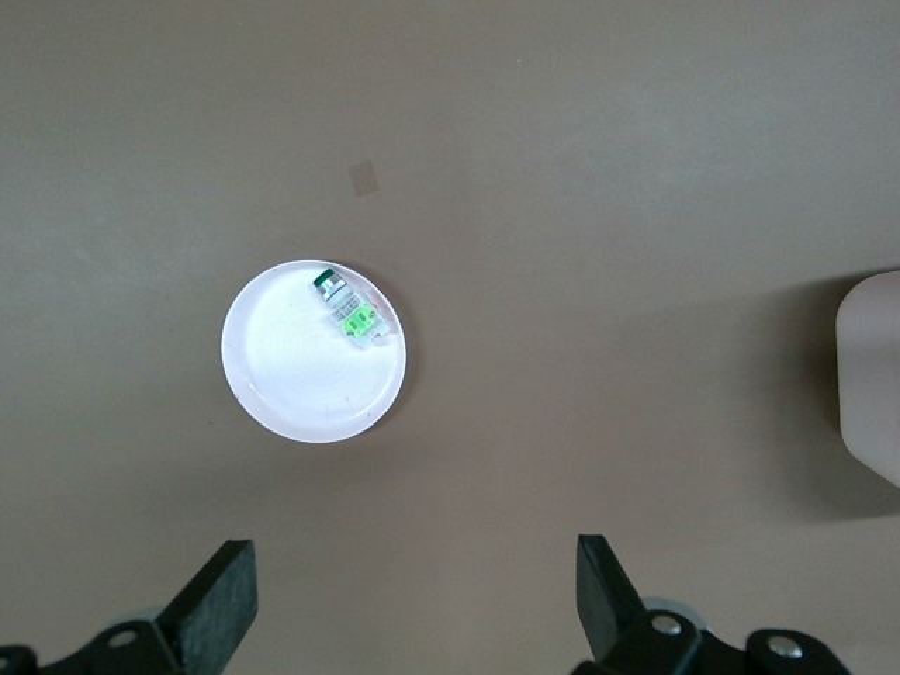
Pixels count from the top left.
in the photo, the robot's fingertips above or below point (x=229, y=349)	below
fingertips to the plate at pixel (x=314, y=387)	42 cm
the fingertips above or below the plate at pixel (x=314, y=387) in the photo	below
